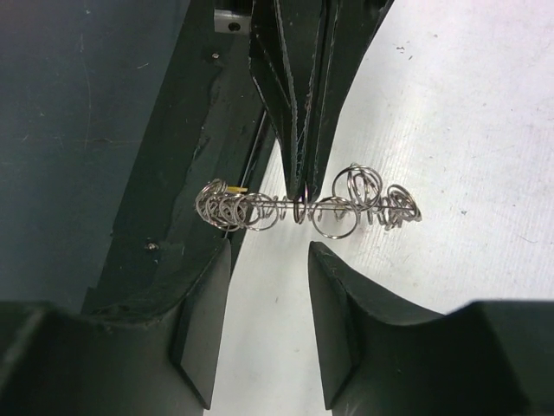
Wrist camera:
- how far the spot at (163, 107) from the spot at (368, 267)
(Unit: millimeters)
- roughly 307 mm
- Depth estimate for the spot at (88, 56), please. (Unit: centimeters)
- Approximately 43.8 cm.
